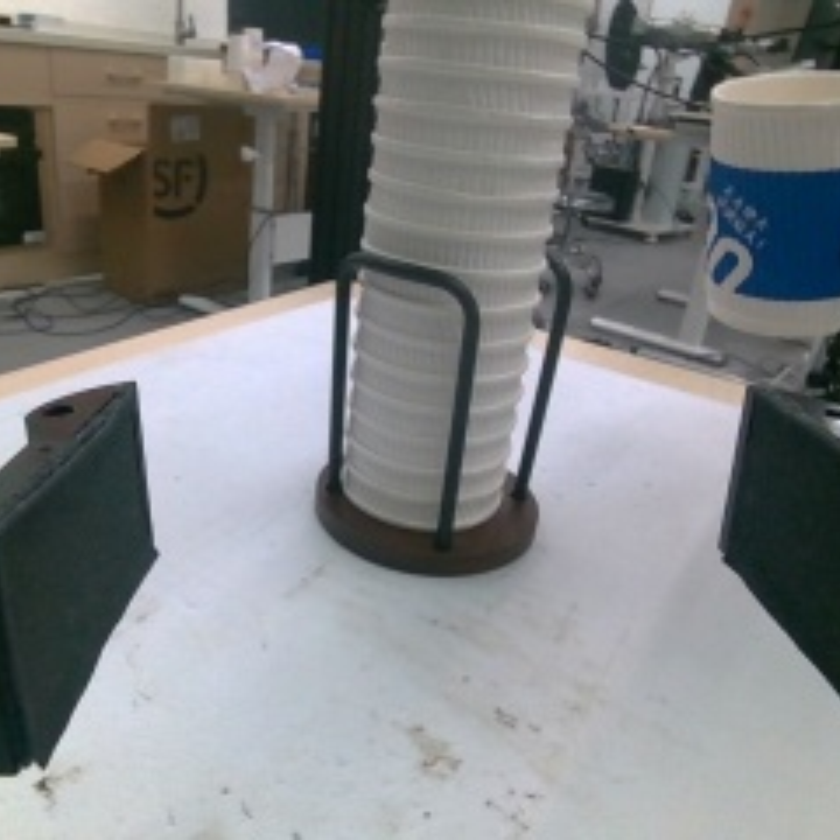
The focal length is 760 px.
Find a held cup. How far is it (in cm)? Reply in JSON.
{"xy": [806, 194], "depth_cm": 28.8}
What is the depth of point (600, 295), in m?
3.317
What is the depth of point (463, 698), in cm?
26.4
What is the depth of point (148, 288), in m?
2.584
